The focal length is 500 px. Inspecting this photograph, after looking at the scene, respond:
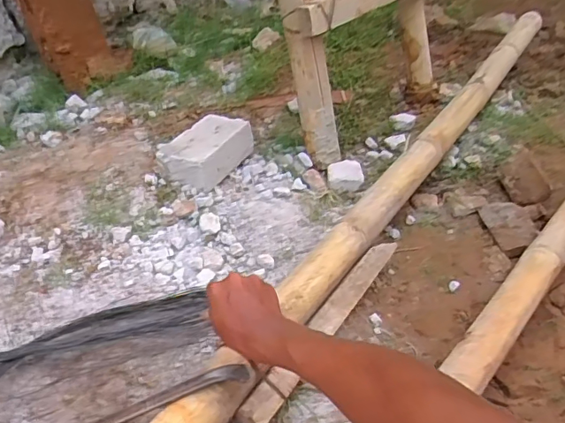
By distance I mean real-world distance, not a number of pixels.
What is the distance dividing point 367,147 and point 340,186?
21.5cm

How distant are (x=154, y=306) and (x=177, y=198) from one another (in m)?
0.28

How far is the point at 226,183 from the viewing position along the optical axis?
41.73 inches

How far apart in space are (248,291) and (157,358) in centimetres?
25.6

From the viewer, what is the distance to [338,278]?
2.534 feet

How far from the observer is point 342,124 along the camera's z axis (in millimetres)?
1299

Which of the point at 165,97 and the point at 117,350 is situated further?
the point at 165,97

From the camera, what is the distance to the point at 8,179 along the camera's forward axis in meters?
1.03

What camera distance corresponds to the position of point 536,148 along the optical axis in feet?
4.07

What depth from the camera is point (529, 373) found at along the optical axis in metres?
0.76

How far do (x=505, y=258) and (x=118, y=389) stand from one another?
704 mm

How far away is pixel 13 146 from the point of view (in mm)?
1227

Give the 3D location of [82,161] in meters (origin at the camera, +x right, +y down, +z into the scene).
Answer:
(-0.439, -0.110, 1.081)

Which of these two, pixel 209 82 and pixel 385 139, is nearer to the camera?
pixel 385 139

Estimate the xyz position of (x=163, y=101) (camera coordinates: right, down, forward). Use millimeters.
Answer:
(-327, -301, 1363)

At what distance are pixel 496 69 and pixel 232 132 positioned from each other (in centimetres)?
77.7

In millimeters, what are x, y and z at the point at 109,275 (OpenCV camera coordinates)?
(-292, 107, 824)

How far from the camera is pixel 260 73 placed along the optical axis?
1.46 m

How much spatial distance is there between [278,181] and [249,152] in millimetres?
117

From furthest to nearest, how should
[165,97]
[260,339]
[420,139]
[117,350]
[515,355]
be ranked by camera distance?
1. [165,97]
2. [420,139]
3. [515,355]
4. [117,350]
5. [260,339]

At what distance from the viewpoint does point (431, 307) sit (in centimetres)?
85.3

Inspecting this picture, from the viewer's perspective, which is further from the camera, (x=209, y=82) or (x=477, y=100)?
(x=209, y=82)

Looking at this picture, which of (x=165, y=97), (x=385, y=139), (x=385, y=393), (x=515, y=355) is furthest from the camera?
(x=165, y=97)
